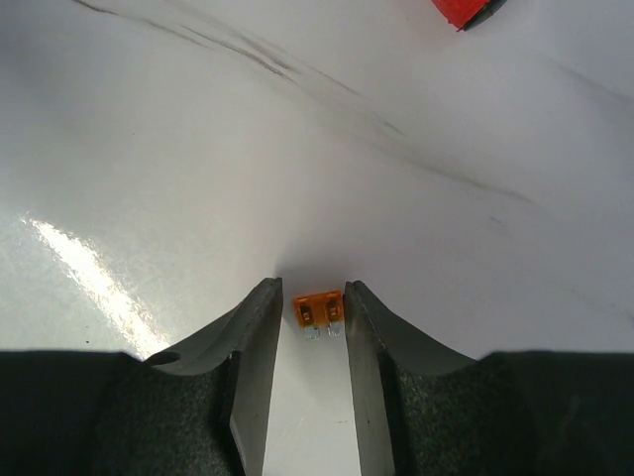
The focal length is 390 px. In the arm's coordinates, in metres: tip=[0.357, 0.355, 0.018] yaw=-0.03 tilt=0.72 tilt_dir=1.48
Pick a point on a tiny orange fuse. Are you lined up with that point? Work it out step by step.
Tiny orange fuse: at (320, 309)
Spot straight below the gripper: (305, 285)
Error right in the image ≈ 0.005 m
Error up in the image ≈ -0.009 m
Image right, in the arm's axes = (cos(yaw), sin(yaw)) = (cos(-0.03), sin(-0.03)) = (1.000, -0.030)
Image up, in the arm's axes = (-sin(yaw), cos(yaw)) = (0.030, 1.000)
Move = error right · image right + error up · image up = 0.005 · (1.000, -0.030) + (-0.009) · (0.030, 1.000) = (0.005, -0.009) m
Goal = tip + move = (0.357, 0.355) + (0.005, -0.009) = (0.362, 0.346) m
Distance to move = √(0.005² + (-0.009)²) = 0.010 m
Lined up (within 0.02 m)? 0.010 < 0.02, so yes
